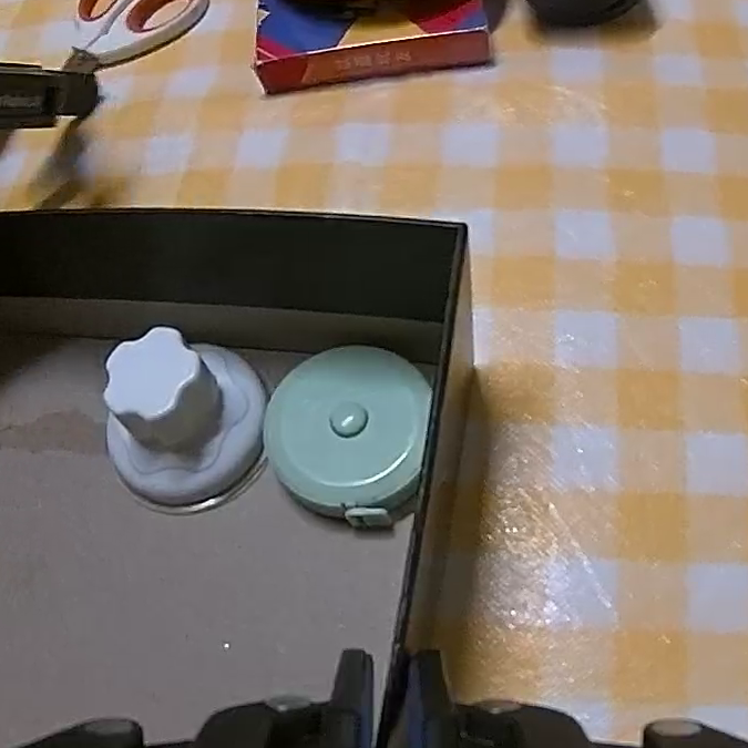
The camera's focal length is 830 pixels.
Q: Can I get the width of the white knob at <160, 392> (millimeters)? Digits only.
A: 29
